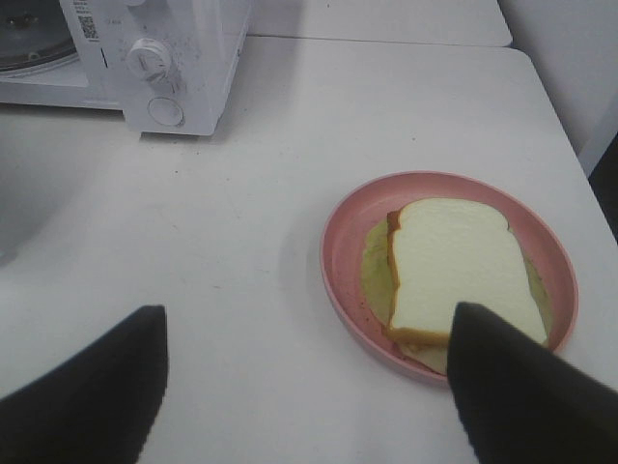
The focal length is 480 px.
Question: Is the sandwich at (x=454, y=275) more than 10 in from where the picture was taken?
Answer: Yep.

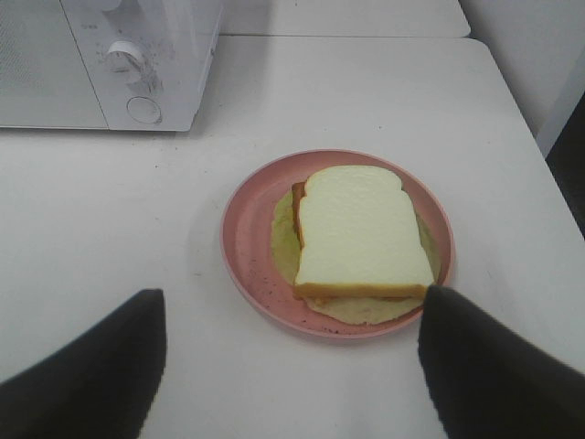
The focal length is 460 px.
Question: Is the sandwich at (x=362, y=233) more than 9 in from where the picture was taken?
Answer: Yep.

